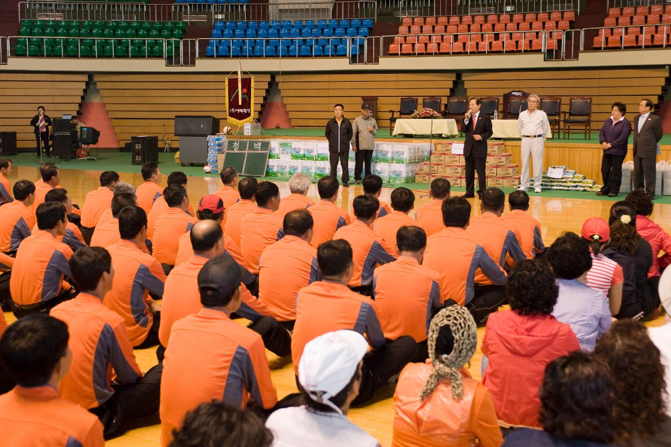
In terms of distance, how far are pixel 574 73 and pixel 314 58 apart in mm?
7040

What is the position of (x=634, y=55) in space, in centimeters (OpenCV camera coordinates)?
(707, -398, 1617)

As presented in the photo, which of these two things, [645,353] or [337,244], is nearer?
[645,353]

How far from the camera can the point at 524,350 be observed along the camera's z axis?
300 cm

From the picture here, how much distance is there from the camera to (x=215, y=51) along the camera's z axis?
20.1 meters

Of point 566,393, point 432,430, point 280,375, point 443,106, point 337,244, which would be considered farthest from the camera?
point 443,106

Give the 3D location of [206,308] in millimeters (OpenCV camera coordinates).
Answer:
(-593, 389, 3139)

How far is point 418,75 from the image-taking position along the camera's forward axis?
62.6 ft

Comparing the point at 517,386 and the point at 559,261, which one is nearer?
the point at 517,386

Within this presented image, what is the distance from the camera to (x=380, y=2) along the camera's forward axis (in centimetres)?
2142

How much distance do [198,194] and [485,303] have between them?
7.34 metres

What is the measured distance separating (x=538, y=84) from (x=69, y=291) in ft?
50.2

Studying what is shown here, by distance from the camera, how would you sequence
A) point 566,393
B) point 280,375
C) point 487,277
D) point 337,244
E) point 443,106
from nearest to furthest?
point 566,393
point 337,244
point 280,375
point 487,277
point 443,106

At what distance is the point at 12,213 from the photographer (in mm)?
6359

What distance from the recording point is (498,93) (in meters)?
18.4

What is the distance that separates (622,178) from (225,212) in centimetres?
753

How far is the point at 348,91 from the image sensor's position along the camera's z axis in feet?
65.7

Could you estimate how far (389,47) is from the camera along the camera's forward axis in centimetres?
1959

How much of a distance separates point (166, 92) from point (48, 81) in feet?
11.8

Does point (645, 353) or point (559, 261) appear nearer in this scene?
point (645, 353)

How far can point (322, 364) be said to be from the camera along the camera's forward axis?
2.09 metres

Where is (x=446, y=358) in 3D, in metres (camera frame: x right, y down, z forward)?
(0.43, 0.52, 2.63)

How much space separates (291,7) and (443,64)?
6.85 m
